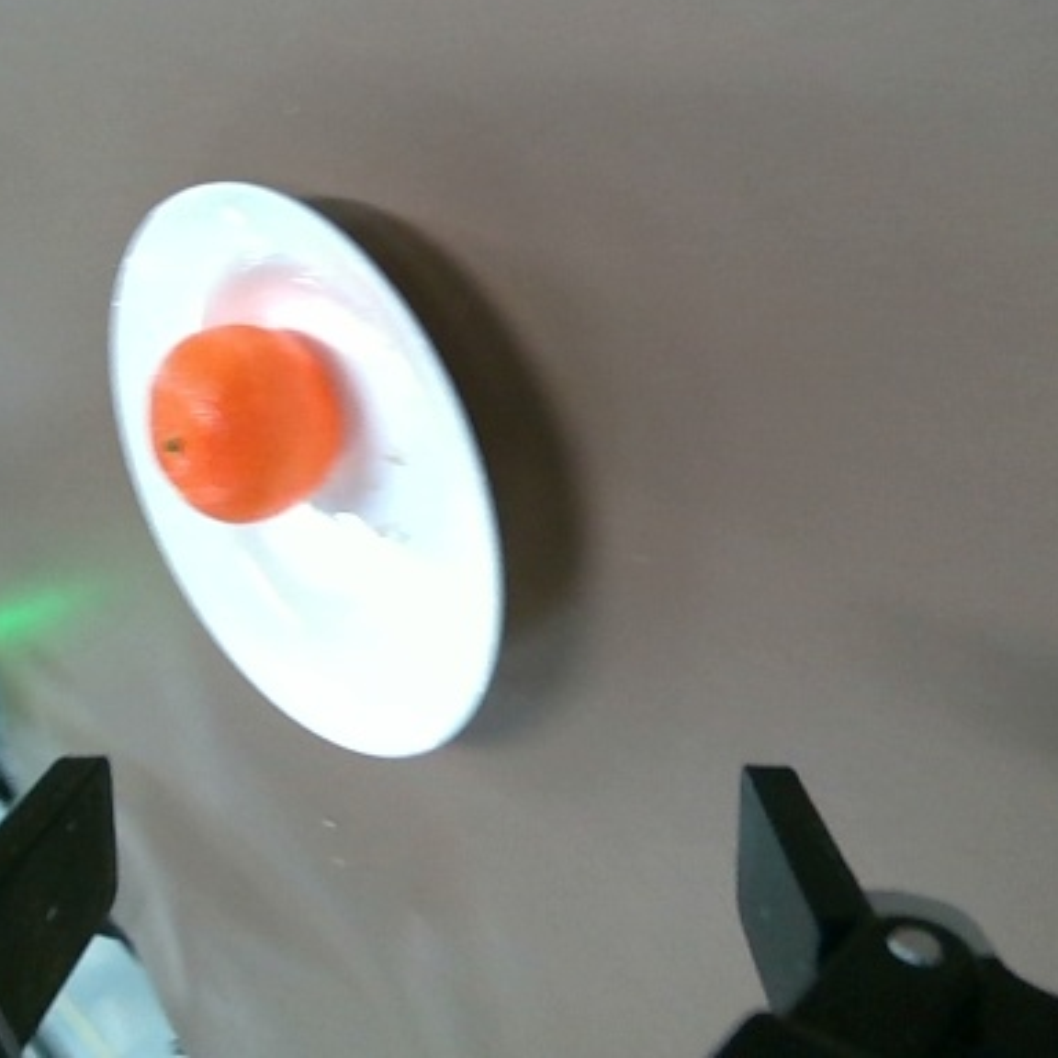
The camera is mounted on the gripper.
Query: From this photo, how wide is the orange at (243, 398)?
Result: 6.7 centimeters
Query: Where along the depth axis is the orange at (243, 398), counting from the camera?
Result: 36.1 centimeters
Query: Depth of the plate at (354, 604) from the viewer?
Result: 42.7 centimeters
